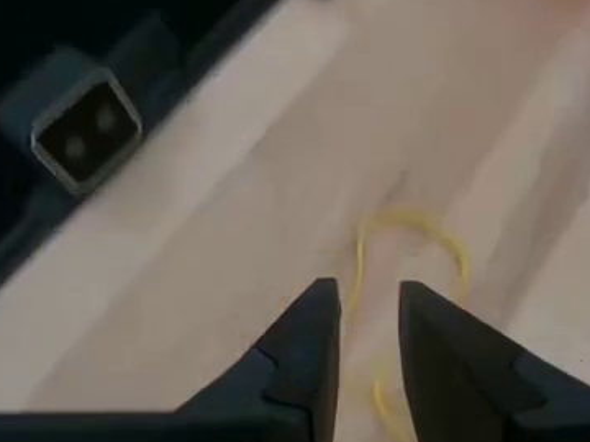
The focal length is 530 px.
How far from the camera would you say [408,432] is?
0.640 ft

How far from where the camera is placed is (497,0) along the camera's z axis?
279mm

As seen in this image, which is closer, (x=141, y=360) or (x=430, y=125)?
(x=141, y=360)

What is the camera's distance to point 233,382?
0.216ft

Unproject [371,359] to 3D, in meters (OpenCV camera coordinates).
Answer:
(0.030, 0.054, 0.207)

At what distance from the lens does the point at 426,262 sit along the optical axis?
0.222m

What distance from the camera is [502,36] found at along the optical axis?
0.268 meters

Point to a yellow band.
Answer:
(402, 270)

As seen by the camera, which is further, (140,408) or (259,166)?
(259,166)

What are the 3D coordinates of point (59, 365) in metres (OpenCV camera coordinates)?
(-0.094, 0.058, 0.219)

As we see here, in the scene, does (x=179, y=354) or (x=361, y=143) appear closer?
(x=179, y=354)

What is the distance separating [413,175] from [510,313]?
72 millimetres

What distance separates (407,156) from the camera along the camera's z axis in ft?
0.800

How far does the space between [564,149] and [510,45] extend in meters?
0.065

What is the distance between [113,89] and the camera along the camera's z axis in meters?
0.226

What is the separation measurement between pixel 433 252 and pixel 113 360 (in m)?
0.138

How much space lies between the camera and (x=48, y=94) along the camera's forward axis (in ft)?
0.693

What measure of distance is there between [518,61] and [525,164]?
0.060 meters
